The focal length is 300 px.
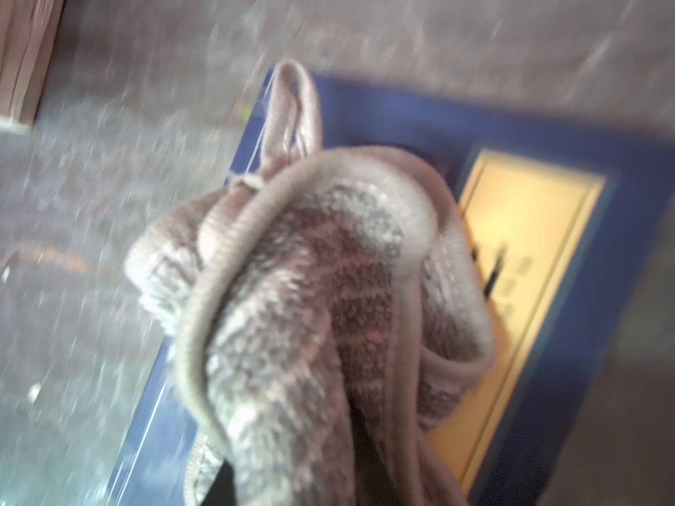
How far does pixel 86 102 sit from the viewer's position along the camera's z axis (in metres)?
0.170

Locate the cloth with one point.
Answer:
(320,314)

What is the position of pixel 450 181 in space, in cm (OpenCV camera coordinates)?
(3.4, -2.0, 9.6)

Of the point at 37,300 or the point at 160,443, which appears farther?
the point at 37,300

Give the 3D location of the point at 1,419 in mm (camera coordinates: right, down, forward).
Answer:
(-210, 97, 161)

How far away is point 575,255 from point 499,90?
0.056 m

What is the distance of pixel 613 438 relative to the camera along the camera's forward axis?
0.296ft

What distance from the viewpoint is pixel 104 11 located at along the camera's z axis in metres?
0.175

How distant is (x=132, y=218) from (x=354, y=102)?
0.127 metres

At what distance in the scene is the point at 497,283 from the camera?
9.0 cm

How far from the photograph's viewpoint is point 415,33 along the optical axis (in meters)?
0.117

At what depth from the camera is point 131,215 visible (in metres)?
0.148

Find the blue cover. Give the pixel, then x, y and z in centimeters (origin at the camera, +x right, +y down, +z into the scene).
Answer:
(389,115), at (1.6, -4.3, 10.3)

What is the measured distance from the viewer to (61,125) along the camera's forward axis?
0.175 m

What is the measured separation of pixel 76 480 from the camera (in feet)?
0.457

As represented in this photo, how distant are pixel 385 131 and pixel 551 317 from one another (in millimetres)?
70

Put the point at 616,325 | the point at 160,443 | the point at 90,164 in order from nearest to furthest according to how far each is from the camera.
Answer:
the point at 616,325 → the point at 160,443 → the point at 90,164

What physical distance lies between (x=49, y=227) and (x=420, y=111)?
0.723ft
